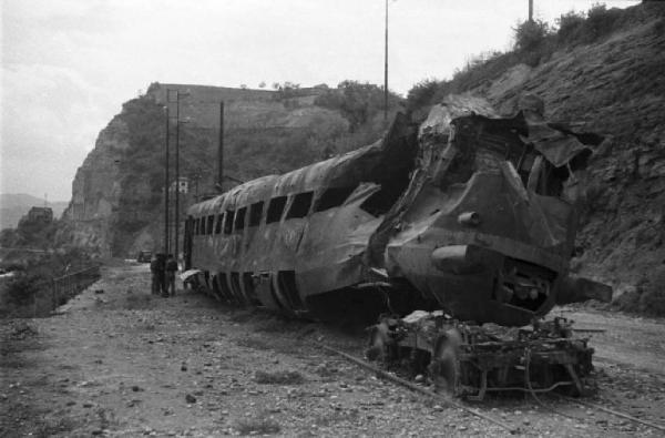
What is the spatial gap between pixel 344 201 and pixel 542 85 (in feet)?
65.8

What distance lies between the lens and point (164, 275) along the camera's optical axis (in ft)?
87.0

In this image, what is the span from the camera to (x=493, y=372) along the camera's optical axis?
8211 mm

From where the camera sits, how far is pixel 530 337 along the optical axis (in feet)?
28.0

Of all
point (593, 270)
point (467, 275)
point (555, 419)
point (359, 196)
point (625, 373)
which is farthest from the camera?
point (593, 270)

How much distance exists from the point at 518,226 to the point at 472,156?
1.51 meters

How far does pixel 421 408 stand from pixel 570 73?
81.2 ft

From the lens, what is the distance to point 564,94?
28.3 m

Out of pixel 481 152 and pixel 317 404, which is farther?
pixel 481 152

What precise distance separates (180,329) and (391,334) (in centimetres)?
733

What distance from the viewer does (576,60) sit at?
30.3m

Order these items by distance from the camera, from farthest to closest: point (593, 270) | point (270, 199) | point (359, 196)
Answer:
point (593, 270), point (270, 199), point (359, 196)

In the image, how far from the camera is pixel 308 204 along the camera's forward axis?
14.5 metres

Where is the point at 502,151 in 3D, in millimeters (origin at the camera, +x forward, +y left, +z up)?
(10242, -2371, 942)

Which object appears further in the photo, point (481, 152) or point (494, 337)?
point (481, 152)

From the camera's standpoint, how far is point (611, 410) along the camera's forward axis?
25.1 feet

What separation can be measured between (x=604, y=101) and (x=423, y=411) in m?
21.4

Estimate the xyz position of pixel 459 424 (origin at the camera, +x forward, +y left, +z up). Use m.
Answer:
(7.09, -1.22, -1.98)

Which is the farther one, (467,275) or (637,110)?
(637,110)

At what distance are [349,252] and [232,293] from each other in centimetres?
834

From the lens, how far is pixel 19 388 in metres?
9.01

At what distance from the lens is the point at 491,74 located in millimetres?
38438

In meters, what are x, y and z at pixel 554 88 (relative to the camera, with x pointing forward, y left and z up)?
(29.53, -8.93, 5.26)
